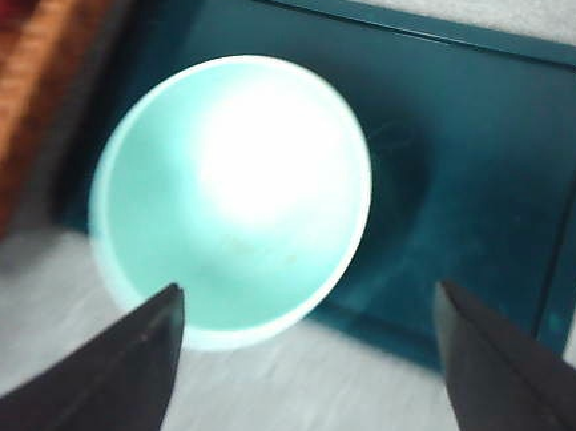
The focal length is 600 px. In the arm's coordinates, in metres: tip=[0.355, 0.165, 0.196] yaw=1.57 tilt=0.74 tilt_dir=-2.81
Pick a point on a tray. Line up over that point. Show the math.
Tray: pixel (496, 174)
Going straight down, the gripper lands at: (409, 334)
Gap right in the image ≈ 0.044 m
Gap up in the image ≈ 0.071 m
Image right, in the arm's axes = (cos(yaw), sin(yaw)) = (cos(1.57), sin(1.57)) = (0.001, 1.000)
Image up, in the arm's axes = (-sin(yaw), cos(yaw)) = (-1.000, 0.001)
Move = gap right * image right + gap up * image up = 0.044 * (0.001, 1.000) + 0.071 * (-1.000, 0.001) = (-0.071, 0.044) m
Target = tip + move = (0.355, 0.165) + (-0.071, 0.044) = (0.284, 0.209) m
Distance to move = sqrt((-0.071)^2 + 0.044^2) = 0.084 m
Lined up to begin with (within 0.02 m)? 0.084 >= 0.02, so no
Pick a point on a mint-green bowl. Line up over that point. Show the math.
Mint-green bowl: pixel (232, 197)
Going straight down, the gripper lands at: (409, 334)
Gap right in the image ≈ -0.086 m
Gap up in the image ≈ 0.066 m
Image right, in the arm's axes = (cos(yaw), sin(yaw)) = (cos(1.57), sin(1.57)) = (0.001, 1.000)
Image up, in the arm's axes = (-sin(yaw), cos(yaw)) = (-1.000, 0.001)
Move = gap right * image right + gap up * image up = -0.086 * (0.001, 1.000) + 0.066 * (-1.000, 0.001) = (-0.066, -0.086) m
Target = tip + move = (0.355, 0.165) + (-0.066, -0.086) = (0.289, 0.079) m
Distance to move = sqrt((-0.066)^2 + (-0.086)^2) = 0.108 m
Lined up to begin with (within 0.02 m)? 0.108 >= 0.02, so no
